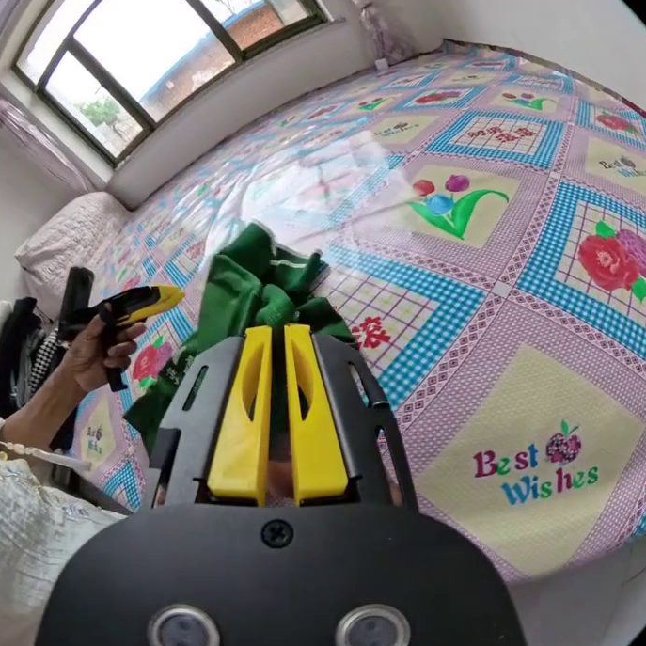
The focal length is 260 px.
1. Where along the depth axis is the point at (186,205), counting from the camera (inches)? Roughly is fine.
About 37 in.
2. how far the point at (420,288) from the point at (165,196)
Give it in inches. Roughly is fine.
About 67 in.
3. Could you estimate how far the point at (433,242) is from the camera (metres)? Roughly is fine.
About 0.31 m.
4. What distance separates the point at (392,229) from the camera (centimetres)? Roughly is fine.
About 35 cm.
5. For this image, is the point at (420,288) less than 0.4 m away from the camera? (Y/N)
Y.
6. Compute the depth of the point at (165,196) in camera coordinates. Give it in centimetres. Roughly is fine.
About 137 cm.
